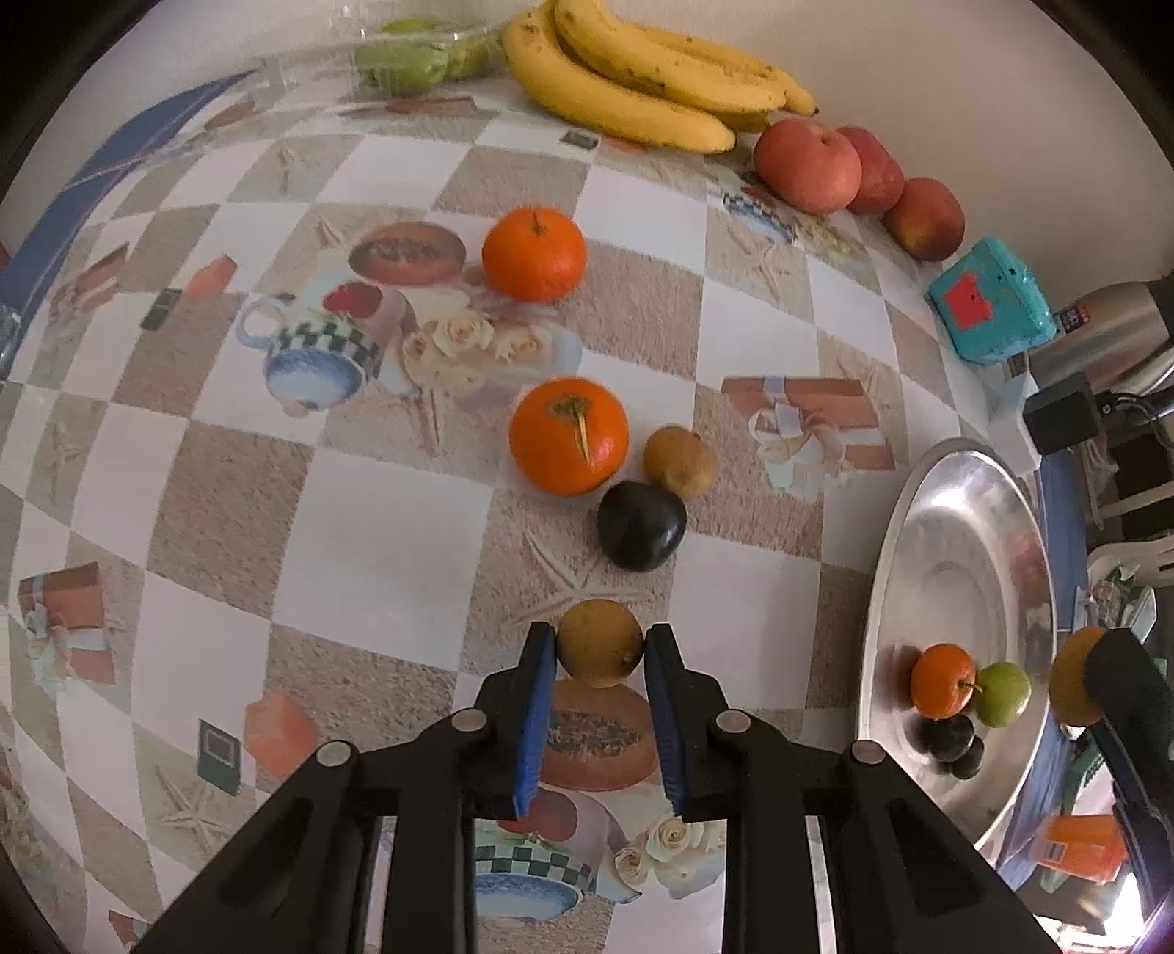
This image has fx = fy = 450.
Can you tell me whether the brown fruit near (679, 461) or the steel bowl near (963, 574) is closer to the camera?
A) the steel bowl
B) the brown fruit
B
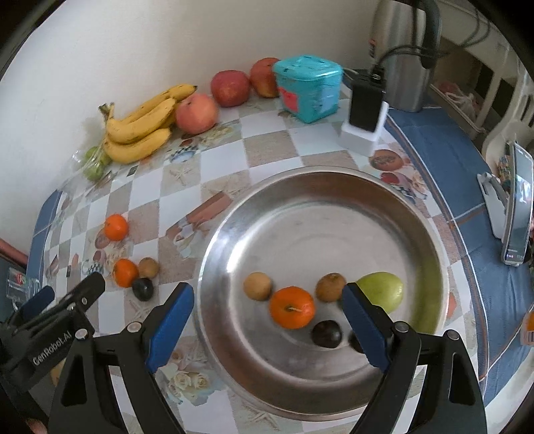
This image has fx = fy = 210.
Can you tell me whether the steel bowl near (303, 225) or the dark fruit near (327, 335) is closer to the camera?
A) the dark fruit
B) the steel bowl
A
